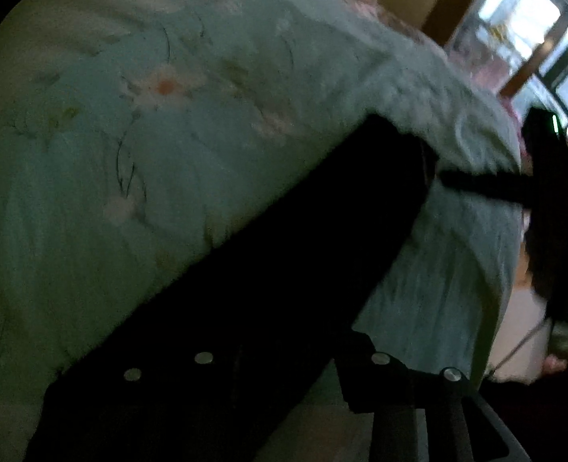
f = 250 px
[request] Which is the more faraway one, the point at (223,79) or the point at (135,291)?
(a) the point at (223,79)
(b) the point at (135,291)
[reply] (a) the point at (223,79)
[request] Checking: how far is the point at (107,124) from my camera right now?
(a) 319 millimetres
(b) 192 millimetres
(c) 528 millimetres
(d) 876 millimetres
[reply] (b) 192 millimetres
[request] Checking: how far is the point at (201,232) from my camera right now?
(a) 125 millimetres
(b) 319 millimetres
(c) 78 millimetres
(d) 199 millimetres
[reply] (d) 199 millimetres
